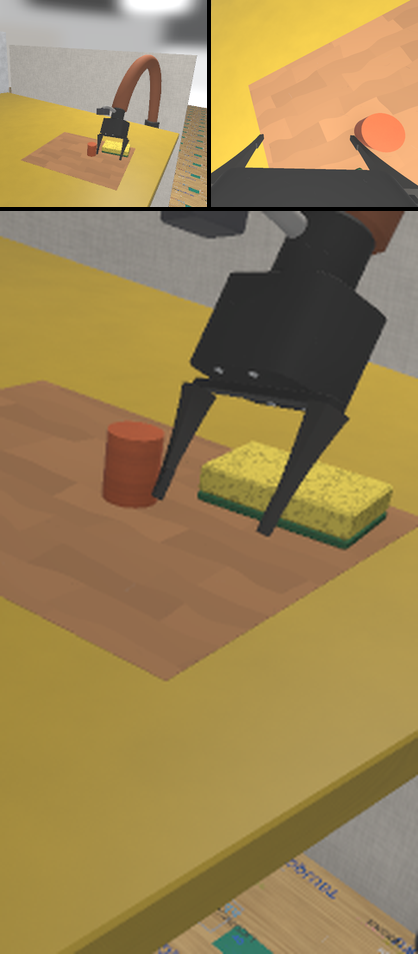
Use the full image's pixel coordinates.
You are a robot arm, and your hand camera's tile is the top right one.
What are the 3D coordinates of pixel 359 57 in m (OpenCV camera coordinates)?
(0.066, -0.069, 0.182)

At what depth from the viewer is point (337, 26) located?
0.203m

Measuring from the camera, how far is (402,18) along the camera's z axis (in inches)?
7.34

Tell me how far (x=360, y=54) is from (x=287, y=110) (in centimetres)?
14.0

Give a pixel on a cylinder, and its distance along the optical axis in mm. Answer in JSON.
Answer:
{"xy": [380, 132], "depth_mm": 113}

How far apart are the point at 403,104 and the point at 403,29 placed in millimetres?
113

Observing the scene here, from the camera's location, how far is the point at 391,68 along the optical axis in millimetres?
170

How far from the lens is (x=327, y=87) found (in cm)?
17.8

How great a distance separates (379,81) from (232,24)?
0.330 metres

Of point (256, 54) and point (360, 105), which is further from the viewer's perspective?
point (256, 54)

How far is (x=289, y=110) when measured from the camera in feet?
0.588

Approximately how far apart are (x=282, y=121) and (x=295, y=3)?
239 mm

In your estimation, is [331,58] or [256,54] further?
[256,54]

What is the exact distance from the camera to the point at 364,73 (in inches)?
6.88

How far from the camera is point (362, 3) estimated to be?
205mm

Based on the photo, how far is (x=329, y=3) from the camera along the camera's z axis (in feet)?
0.716

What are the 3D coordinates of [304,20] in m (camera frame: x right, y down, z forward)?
(-0.019, -0.157, 0.219)
